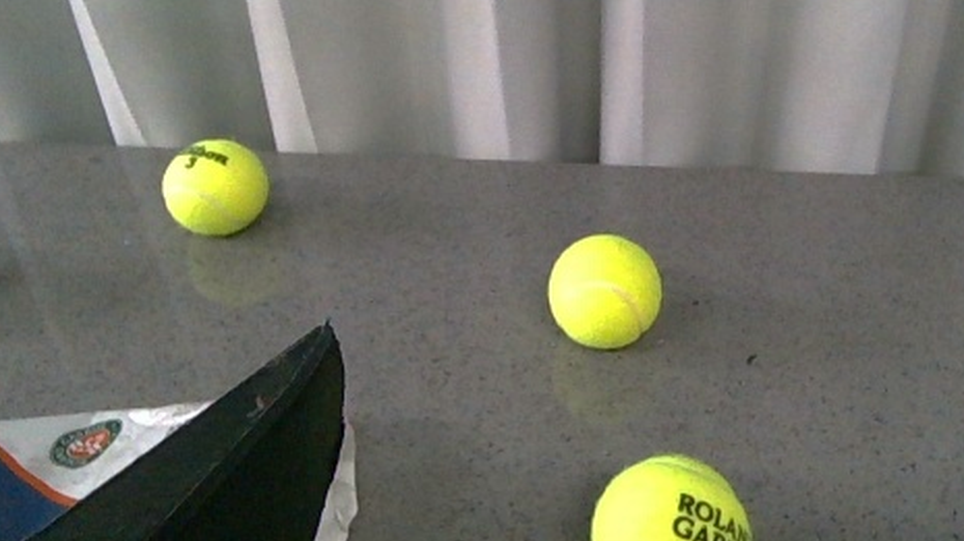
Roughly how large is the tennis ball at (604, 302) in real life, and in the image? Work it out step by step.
Actual size ≈ 6.6 cm
Edge pixels: (604, 235), (604, 347)
Size in the image = 347 - 235 = 112 px
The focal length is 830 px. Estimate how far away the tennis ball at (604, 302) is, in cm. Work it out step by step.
Depth = focal length · actual size / size in the image = 830 · 6.6 / 112 = 48.9 cm
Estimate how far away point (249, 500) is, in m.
0.078
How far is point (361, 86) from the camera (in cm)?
70.3
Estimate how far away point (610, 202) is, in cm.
65.9
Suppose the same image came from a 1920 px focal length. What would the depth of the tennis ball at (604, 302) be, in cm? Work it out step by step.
Depth = focal length · actual size / size in the image = 1920 · 6.6 / 112 = 113.1 cm
